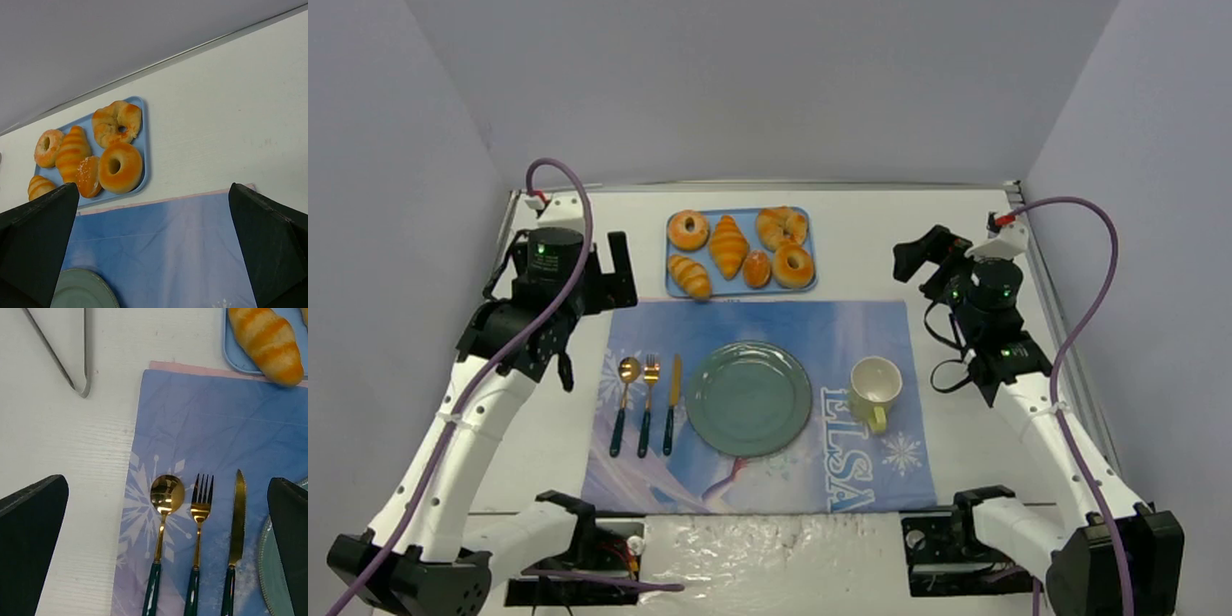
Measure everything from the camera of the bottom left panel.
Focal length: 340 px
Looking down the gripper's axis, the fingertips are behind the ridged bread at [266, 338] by 0.26 m.
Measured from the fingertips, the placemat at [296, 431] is 0.31 m away.
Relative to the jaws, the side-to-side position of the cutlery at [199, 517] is 0.03 m to the right.
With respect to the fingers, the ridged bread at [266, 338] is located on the right.
